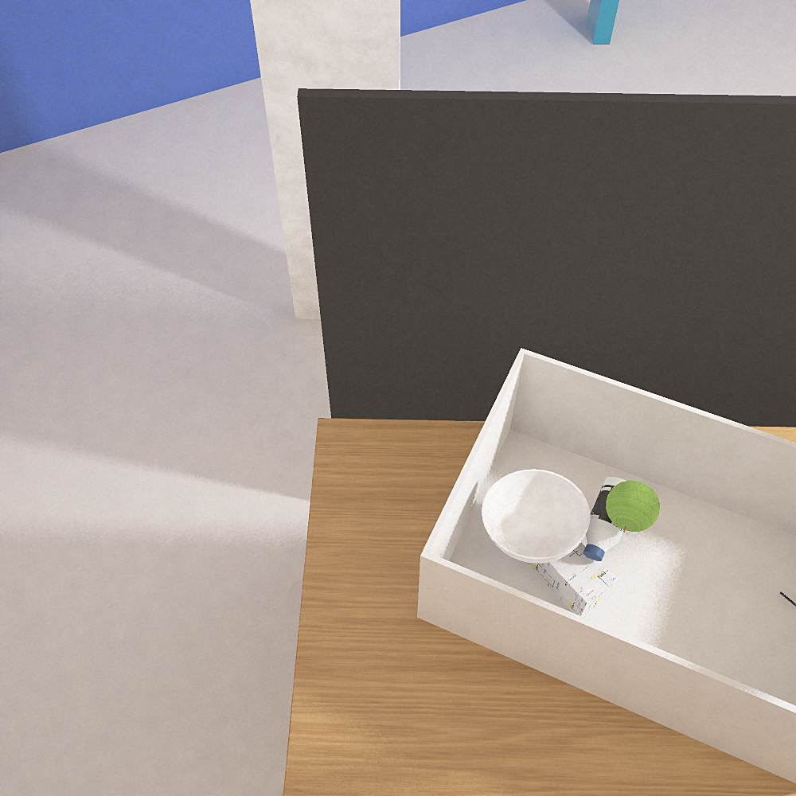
Q1. depth from camera for the point at (x=509, y=539)
Use metres.
A1. ~1.34 m.

Q2. Which is the more faraway one, the point at (x=555, y=631) or the point at (x=786, y=91)?
A2. The point at (x=786, y=91).

Q3. Am I right that the point at (x=754, y=761) is closer to the camera than the point at (x=548, y=403), or not?
A3. Yes.

Q4. Let me know the depth of the bowl at (x=536, y=516). Use metres.
A4. ~1.37 m.

Q5. Which is further off, the point at (x=559, y=666) or the point at (x=566, y=433)?
A5. The point at (x=566, y=433).

Q6. Please estimate how far the bowl at (x=536, y=516) lies from the point at (x=754, y=761). Use metres.
A6. ~0.46 m.

Q7. I need the actual distance from the point at (x=559, y=666) to the point at (x=548, y=403), not the on-screen one. Use metres.
A7. ~0.43 m.

